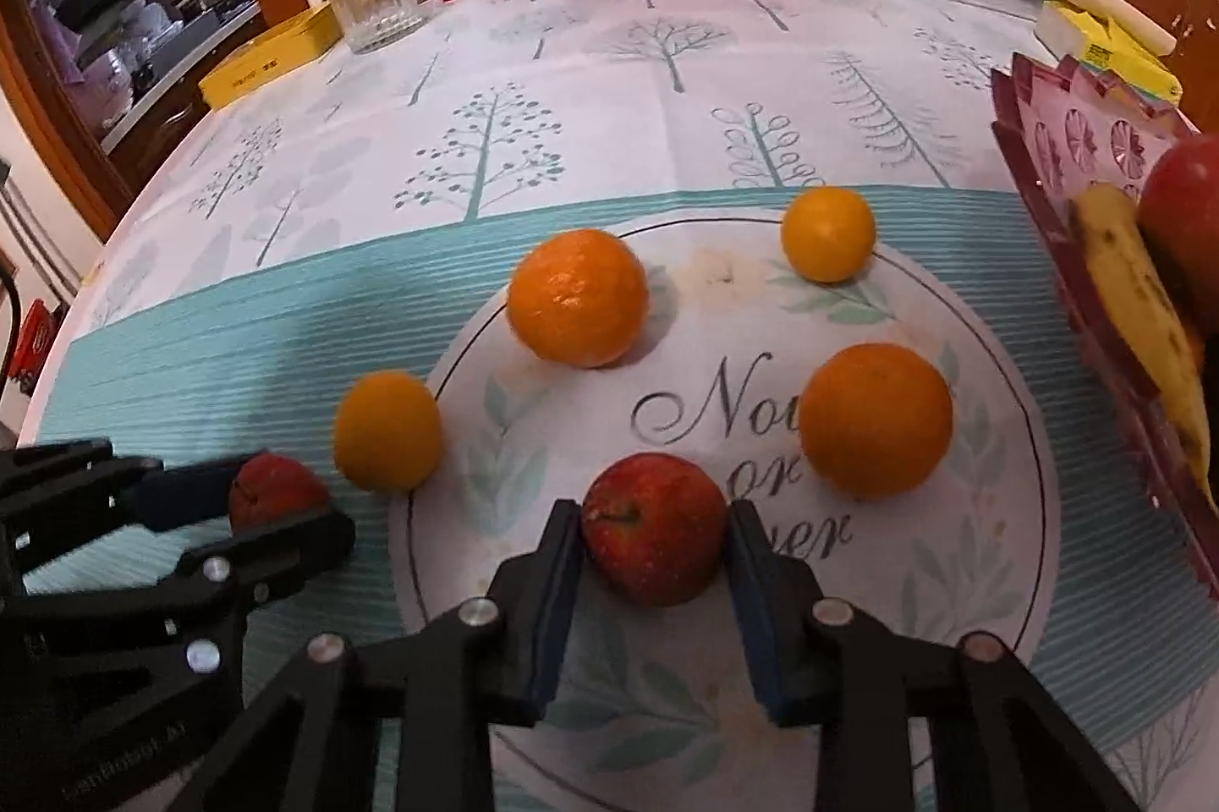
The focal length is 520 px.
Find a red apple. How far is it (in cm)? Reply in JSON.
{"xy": [652, 516], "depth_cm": 10.2}
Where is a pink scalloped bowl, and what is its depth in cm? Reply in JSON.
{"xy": [1047, 107], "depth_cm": 13.6}
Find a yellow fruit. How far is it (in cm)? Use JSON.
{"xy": [389, 432], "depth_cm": 12.0}
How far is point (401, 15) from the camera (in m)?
0.348
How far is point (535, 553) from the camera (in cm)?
9.7
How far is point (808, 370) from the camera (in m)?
0.151
